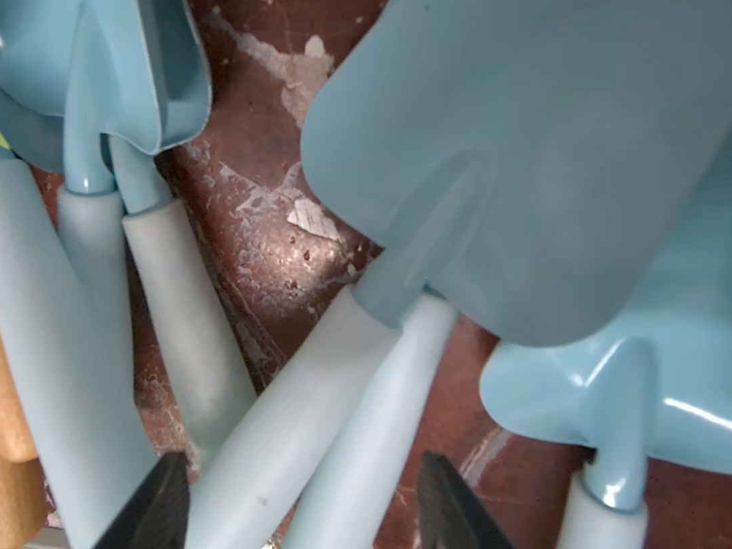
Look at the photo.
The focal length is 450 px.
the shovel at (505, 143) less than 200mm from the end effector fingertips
Yes

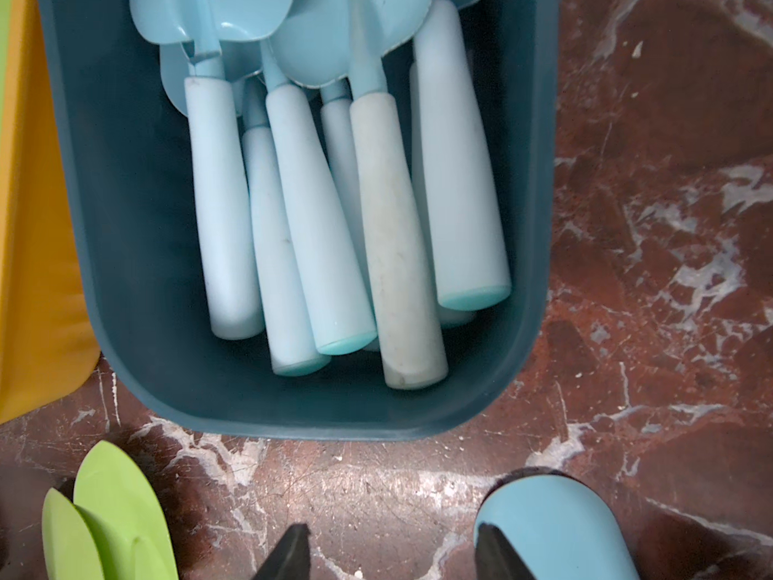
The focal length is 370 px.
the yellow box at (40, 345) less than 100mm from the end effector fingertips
No

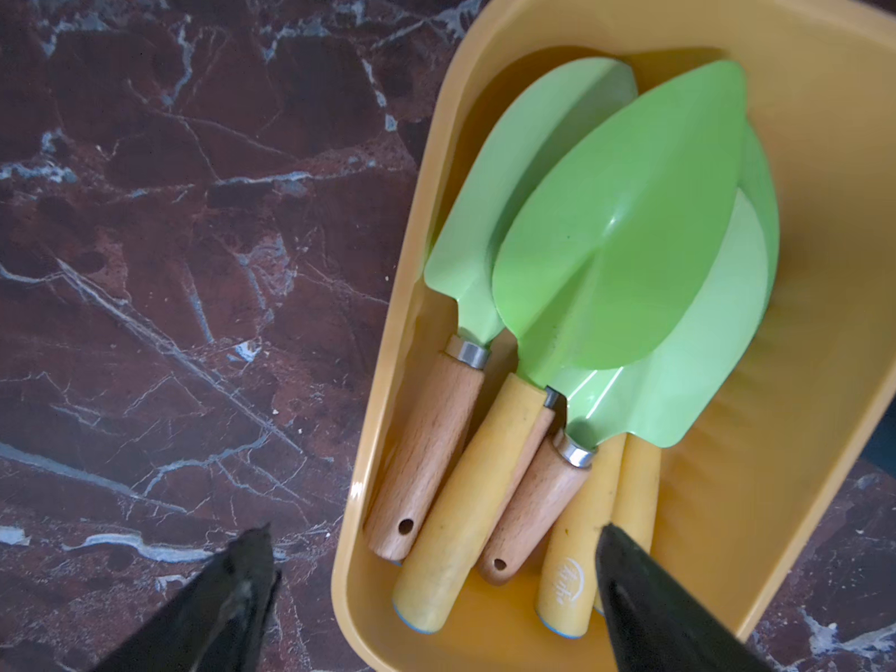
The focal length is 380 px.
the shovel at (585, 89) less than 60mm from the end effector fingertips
No

